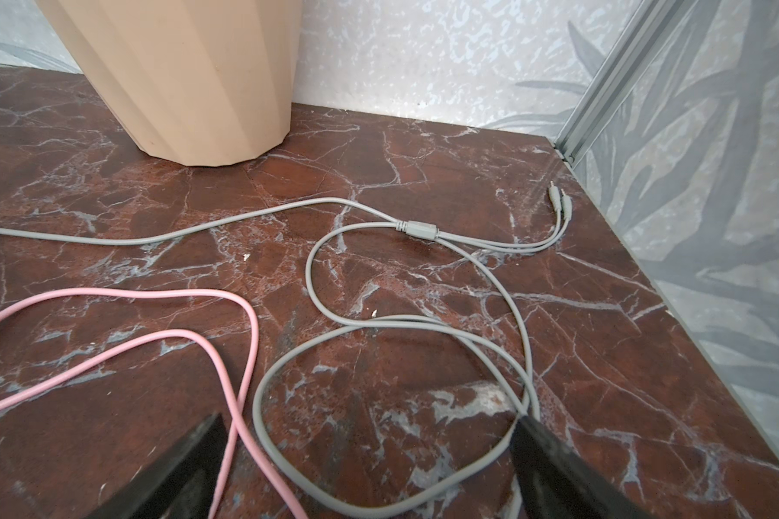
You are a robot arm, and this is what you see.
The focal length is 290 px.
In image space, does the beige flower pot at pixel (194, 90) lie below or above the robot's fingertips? above
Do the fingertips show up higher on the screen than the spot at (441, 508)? yes
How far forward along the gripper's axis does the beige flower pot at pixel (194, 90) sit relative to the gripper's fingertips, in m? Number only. 0.179
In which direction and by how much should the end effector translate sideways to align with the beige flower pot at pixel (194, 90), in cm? 11.9 left
